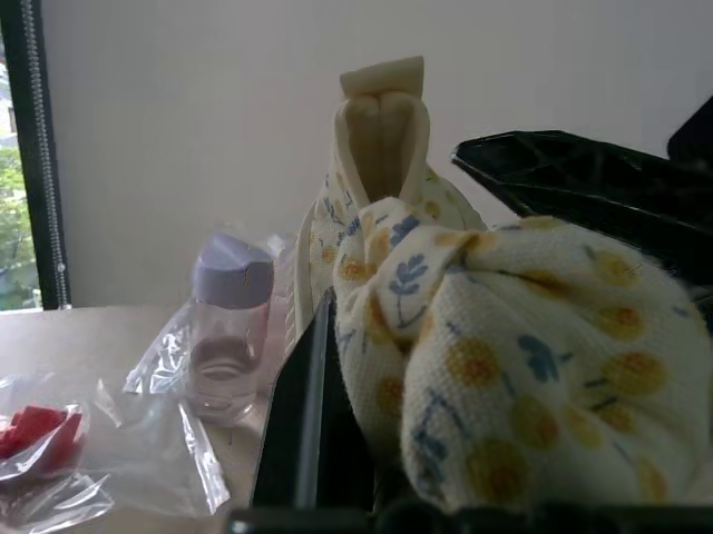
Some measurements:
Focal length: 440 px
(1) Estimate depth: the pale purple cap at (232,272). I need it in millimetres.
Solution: 288 millimetres
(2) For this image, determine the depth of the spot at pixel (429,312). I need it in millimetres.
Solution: 65 millimetres
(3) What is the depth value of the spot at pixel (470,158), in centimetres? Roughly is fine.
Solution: 14 centimetres
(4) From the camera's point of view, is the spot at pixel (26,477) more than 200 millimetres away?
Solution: yes
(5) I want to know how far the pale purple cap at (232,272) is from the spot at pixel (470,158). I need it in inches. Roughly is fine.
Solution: 8 inches
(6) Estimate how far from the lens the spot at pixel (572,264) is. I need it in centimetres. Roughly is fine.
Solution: 6 centimetres
